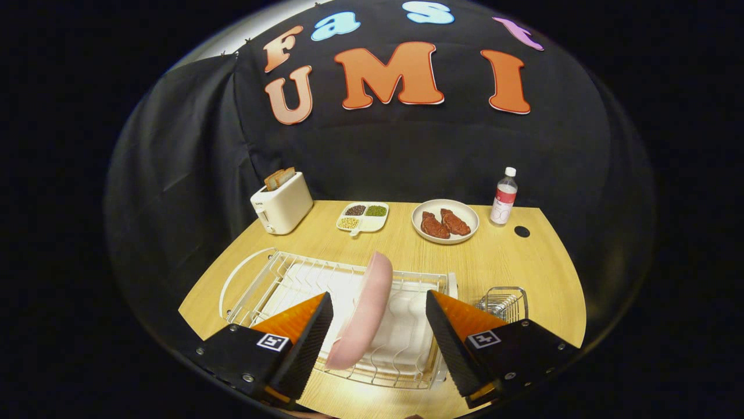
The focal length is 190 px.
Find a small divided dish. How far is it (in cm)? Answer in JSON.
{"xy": [365, 223], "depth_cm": 57.7}
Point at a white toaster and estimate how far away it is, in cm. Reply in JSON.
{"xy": [282, 205], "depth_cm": 53.5}
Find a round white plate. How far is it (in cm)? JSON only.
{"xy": [432, 205], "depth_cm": 60.3}
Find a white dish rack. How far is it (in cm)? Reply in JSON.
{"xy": [396, 345], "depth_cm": 25.2}
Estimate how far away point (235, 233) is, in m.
0.847
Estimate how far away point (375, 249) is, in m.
0.487
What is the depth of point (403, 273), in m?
0.323
